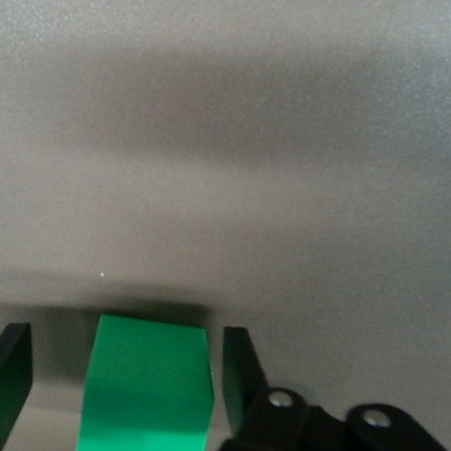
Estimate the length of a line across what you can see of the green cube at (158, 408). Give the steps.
Physical span ≈ 3.4 cm
Edges: (83, 398), (211, 416)
Apparent span = √((211 − 83)² + (416 − 398)²) = 129 px
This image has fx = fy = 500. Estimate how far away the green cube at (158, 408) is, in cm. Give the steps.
Distance from the camera = focal length × physical span ÷ apparent span = 500 × 3.4 ÷ 129 = 13.2 cm
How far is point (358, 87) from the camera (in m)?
0.139
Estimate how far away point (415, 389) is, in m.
0.163
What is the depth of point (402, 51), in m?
0.136
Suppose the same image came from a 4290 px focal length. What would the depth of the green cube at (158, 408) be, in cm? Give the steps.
Distance from the camera = focal length × physical span ÷ apparent span = 4290 × 3.4 ÷ 129 = 113.1 cm
